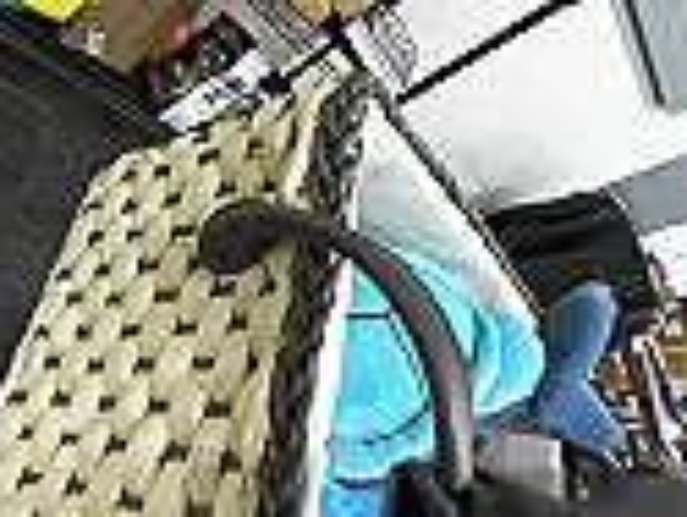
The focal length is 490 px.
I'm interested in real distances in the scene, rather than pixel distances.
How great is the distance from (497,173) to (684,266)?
3.627ft

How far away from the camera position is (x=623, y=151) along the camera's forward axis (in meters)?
1.703

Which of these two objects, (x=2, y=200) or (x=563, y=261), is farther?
(x=563, y=261)

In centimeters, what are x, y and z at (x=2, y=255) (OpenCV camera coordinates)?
(-61.8, -0.5, 88.5)

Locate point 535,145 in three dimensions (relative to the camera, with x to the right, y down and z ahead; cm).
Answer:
(65.3, -38.2, 168.6)

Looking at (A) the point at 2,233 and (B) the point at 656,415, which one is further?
(B) the point at 656,415

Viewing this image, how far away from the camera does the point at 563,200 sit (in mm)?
1579

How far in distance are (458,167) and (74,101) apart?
3.989ft

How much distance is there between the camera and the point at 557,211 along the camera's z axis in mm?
1576

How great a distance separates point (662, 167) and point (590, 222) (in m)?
0.611

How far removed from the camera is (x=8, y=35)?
0.832 meters

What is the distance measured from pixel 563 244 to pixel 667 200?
0.771 m

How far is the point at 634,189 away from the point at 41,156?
198.3 cm

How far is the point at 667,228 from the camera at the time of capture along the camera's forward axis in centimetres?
208.5

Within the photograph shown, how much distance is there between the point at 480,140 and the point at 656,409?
1019 millimetres

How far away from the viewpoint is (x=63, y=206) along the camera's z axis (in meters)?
1.016

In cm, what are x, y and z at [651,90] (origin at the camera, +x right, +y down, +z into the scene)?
(90.9, -49.5, 146.7)

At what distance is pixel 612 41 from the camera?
53.47 inches

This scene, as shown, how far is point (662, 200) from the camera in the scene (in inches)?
77.32

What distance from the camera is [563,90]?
1.497m

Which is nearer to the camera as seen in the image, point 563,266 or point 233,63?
point 233,63
